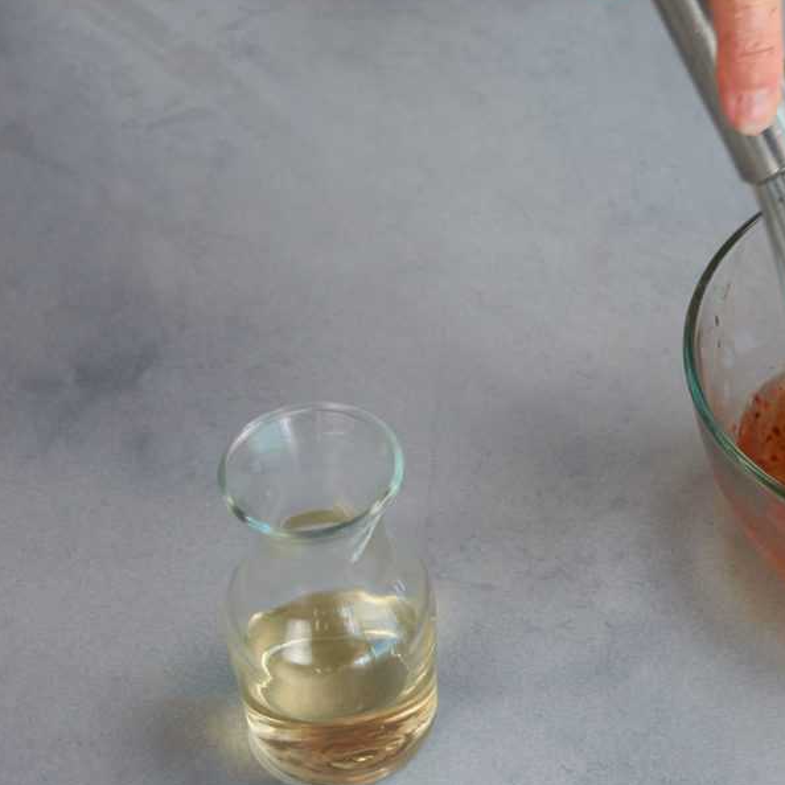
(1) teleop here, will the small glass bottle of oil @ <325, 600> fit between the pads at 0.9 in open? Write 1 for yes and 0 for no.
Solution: 0
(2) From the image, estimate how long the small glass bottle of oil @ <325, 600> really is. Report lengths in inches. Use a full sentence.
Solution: I make the small glass bottle of oil @ <325, 600> about 3.9 in.
